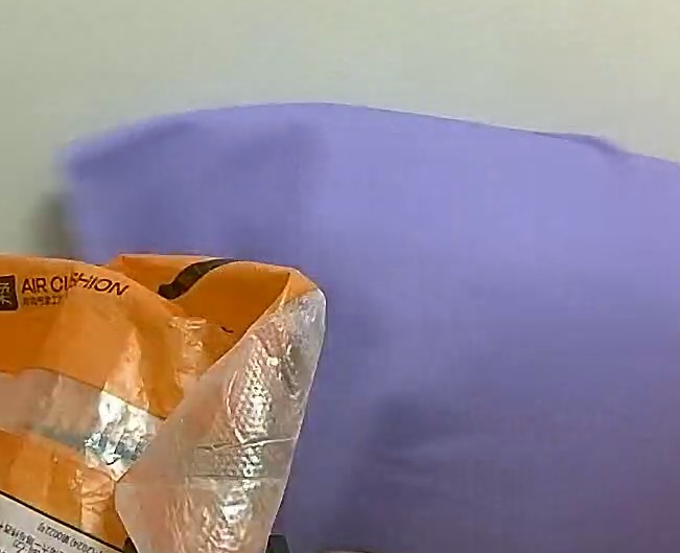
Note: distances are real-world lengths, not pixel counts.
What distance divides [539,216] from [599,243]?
0.04 meters

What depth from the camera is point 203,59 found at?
36.8 centimetres

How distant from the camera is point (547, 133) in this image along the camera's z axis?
1.494 feet

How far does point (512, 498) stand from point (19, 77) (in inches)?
14.46

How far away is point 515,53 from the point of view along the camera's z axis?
0.44 meters

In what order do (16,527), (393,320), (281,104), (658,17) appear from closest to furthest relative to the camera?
(16,527), (393,320), (281,104), (658,17)

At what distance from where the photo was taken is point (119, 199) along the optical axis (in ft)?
1.08

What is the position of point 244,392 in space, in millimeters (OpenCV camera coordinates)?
(-16, 20, 109)

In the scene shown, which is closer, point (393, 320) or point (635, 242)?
point (393, 320)

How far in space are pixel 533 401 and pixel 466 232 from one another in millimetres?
98

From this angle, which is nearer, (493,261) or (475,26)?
(493,261)

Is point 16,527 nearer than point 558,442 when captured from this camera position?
Yes

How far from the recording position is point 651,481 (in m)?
0.38

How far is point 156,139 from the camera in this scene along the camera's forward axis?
34.1cm

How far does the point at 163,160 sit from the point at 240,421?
0.26 metres

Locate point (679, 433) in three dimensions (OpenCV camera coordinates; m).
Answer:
(0.237, 0.092, 0.391)

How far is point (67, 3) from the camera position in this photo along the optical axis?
0.33 m

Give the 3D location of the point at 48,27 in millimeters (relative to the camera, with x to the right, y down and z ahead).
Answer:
(-159, -153, 331)

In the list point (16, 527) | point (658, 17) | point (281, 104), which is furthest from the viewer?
point (658, 17)

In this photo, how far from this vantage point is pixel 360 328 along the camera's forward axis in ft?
1.05

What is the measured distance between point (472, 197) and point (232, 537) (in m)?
0.30

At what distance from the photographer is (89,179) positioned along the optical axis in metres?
0.33

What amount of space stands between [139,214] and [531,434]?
0.796ft
